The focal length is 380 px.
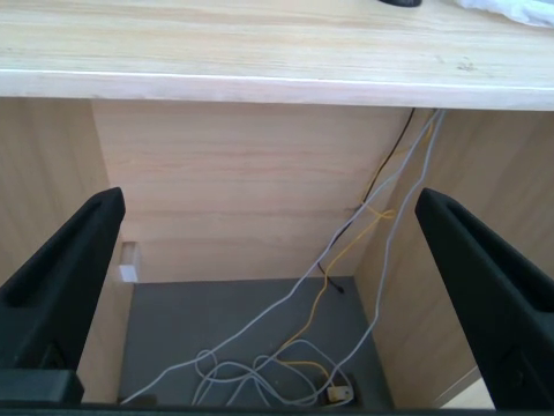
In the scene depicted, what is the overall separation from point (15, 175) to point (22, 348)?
0.472 metres

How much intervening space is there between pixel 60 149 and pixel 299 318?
831mm

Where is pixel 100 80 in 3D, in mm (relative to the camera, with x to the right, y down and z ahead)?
(-118, -85, 247)

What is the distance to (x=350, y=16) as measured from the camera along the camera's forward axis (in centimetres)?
34.6

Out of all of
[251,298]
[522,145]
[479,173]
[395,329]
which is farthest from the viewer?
[251,298]

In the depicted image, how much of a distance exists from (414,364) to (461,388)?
0.159 meters

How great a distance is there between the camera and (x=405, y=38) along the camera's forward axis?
331 millimetres

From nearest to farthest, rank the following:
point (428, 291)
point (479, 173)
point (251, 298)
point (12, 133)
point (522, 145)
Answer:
1. point (12, 133)
2. point (522, 145)
3. point (479, 173)
4. point (428, 291)
5. point (251, 298)

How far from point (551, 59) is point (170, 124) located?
0.632 m

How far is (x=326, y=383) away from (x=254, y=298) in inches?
12.24

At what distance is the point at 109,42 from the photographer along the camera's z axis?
0.275m

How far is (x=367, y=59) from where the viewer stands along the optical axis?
0.298 meters

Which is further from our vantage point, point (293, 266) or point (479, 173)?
point (293, 266)

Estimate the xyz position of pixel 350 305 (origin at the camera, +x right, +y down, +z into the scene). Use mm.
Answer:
(224, 309, 1212)

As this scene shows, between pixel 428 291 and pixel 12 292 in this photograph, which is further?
pixel 428 291

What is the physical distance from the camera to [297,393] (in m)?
1.029

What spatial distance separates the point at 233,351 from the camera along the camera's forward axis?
106.6cm

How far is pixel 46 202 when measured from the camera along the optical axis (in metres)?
0.521

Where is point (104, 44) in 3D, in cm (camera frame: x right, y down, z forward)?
(-12.7, -12.0, 27.3)

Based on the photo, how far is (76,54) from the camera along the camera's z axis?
259 millimetres

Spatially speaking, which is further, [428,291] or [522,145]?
[428,291]

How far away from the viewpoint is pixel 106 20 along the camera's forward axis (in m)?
0.297

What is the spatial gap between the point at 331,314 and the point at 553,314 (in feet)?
3.750
